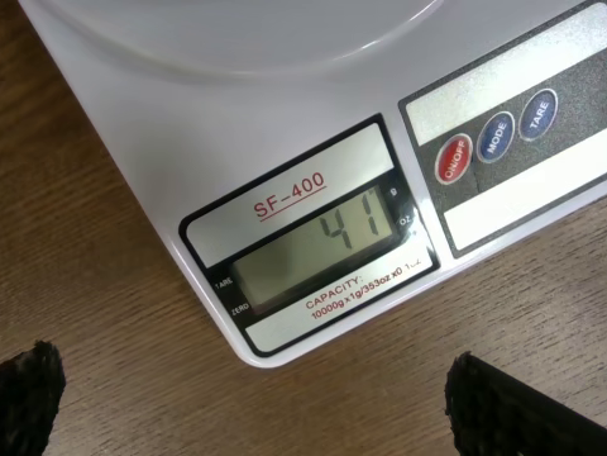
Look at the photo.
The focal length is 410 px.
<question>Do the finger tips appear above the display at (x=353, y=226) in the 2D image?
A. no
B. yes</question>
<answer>A</answer>
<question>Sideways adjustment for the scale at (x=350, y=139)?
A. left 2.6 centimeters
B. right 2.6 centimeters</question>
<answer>B</answer>
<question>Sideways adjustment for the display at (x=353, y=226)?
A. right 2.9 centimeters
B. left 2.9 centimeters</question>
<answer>A</answer>
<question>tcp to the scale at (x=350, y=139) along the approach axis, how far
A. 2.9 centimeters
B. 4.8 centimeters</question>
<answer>B</answer>
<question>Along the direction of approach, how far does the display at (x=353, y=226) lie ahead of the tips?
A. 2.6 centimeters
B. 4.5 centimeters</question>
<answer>B</answer>
